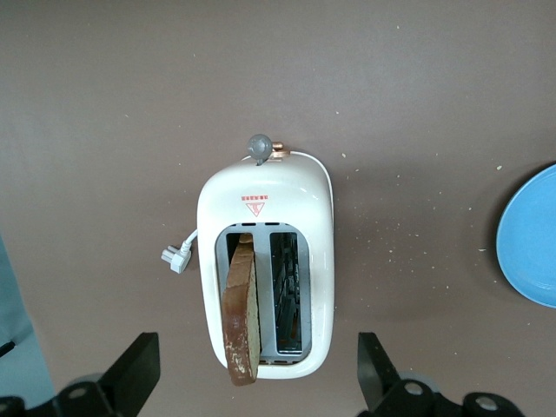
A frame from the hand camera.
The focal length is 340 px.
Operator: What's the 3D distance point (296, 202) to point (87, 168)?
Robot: ~35.3 centimetres
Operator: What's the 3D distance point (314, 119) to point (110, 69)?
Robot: ~28.0 centimetres
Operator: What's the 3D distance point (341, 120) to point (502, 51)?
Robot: ~19.9 centimetres
